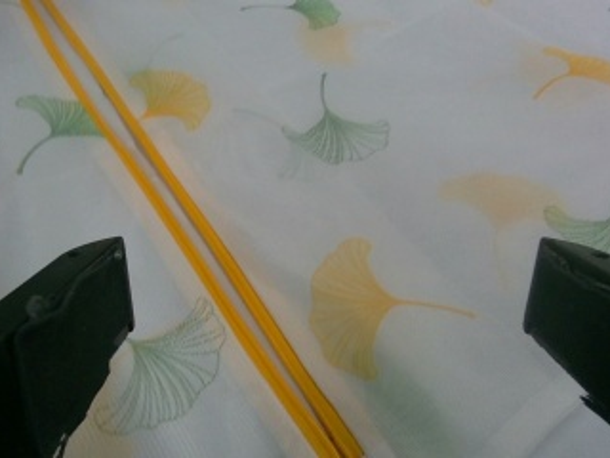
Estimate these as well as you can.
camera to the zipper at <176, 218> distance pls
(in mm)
189 mm
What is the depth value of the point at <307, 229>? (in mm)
186 mm
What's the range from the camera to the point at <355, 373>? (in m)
0.155 m
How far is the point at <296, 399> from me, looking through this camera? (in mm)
150 mm
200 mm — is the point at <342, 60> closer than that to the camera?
No
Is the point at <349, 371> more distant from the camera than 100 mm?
Yes
